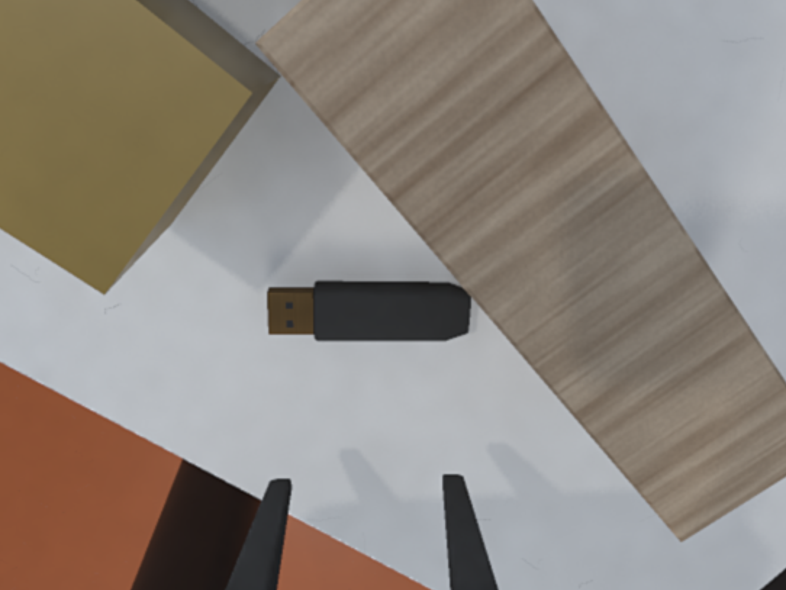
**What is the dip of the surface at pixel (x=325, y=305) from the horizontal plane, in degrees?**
1

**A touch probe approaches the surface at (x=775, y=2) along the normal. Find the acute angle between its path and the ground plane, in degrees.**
90

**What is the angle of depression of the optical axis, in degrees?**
67

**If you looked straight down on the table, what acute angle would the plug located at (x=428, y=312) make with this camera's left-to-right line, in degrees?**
2

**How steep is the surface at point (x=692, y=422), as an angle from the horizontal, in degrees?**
0

